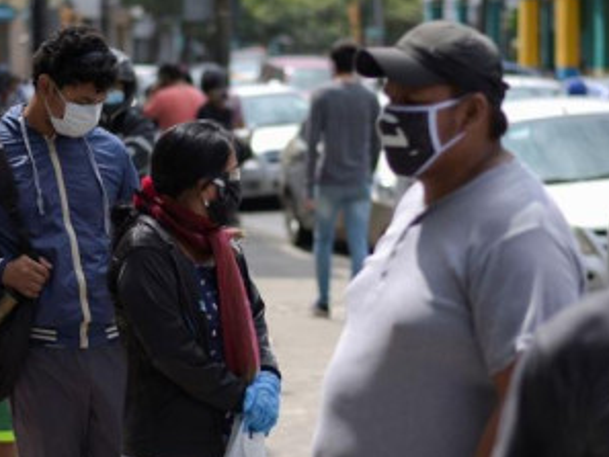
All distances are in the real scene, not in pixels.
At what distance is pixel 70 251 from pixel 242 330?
3.18 feet

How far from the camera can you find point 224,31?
3313 centimetres

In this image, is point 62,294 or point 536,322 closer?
point 536,322

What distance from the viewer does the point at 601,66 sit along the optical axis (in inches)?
1893

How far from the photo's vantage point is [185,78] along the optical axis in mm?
16331

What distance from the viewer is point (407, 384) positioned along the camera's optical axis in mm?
3702

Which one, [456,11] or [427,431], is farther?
[456,11]

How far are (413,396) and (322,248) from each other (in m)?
11.1

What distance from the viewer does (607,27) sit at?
4786 centimetres

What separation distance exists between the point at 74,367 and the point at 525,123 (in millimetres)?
9000

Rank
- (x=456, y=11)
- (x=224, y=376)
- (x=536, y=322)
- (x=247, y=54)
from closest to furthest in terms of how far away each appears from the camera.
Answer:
1. (x=536, y=322)
2. (x=224, y=376)
3. (x=456, y=11)
4. (x=247, y=54)

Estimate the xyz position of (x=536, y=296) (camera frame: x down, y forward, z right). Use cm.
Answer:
(12, 361, 40)

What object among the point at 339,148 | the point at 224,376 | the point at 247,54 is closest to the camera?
the point at 224,376

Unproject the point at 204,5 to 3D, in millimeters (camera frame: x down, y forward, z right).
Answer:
(-3421, 31594, -1538)

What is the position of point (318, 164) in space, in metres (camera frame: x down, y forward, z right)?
(-0.45, 14.79, 0.10)

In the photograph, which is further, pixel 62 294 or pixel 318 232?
pixel 318 232

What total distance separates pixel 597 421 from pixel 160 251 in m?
2.80

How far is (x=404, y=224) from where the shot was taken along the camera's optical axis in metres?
3.91

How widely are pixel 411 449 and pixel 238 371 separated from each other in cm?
181

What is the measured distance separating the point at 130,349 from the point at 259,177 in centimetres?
1982

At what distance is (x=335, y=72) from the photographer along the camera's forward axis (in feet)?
49.7

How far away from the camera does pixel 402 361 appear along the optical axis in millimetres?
3707

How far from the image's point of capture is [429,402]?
3.69m
